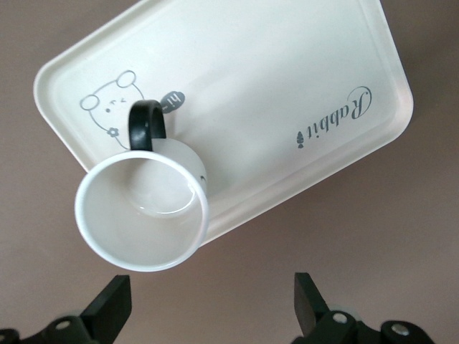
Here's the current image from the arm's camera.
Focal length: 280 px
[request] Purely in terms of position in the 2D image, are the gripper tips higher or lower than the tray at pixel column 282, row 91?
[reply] In the 2D image, the gripper tips appear lower than the tray at pixel column 282, row 91.
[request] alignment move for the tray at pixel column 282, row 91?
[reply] 2.3 inches right and 5.2 inches up.
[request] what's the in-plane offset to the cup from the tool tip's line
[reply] The offset is 3.3 inches left and 0.7 inches up.
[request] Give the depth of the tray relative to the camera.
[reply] Depth: 10.4 inches.
